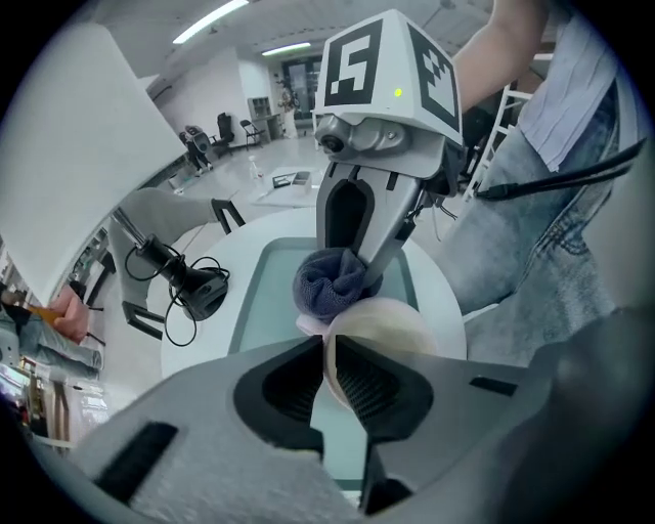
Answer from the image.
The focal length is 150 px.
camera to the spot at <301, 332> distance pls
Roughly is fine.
About 185 millimetres.

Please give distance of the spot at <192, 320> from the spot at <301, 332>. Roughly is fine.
approx 179 millimetres

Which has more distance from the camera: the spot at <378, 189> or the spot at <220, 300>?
The spot at <220, 300> is further away.

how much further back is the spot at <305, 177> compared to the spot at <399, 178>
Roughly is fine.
I'd say 704 millimetres.

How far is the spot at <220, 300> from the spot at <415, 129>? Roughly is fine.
Just about 292 millimetres.

